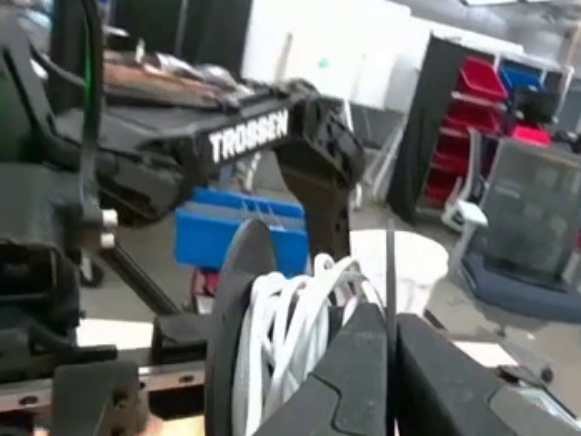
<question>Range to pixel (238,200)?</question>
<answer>2.373 metres</answer>
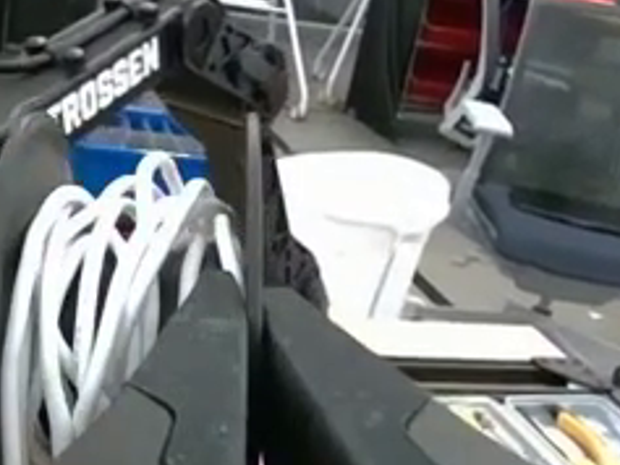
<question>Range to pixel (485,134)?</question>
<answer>2.260 metres</answer>
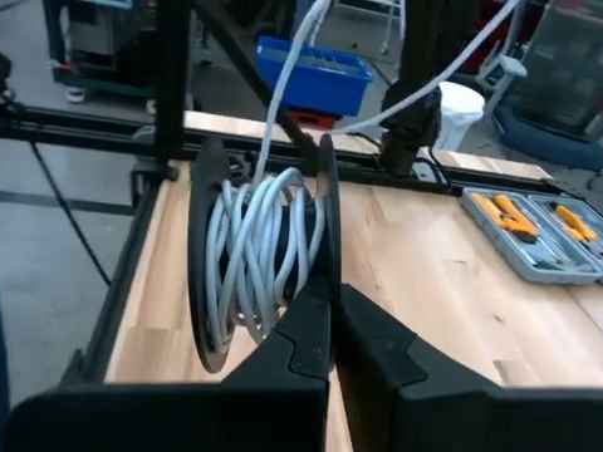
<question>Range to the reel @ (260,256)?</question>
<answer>0.114 metres</answer>
